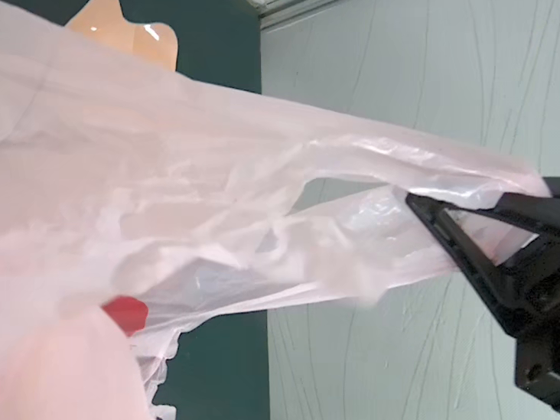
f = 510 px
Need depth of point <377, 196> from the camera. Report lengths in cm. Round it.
28 centimetres
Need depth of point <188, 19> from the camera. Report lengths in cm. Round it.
68 centimetres
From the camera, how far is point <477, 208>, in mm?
274 millimetres
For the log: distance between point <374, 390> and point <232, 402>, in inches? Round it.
8 inches
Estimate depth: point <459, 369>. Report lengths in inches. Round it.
29 inches
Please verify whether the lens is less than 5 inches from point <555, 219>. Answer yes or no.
no
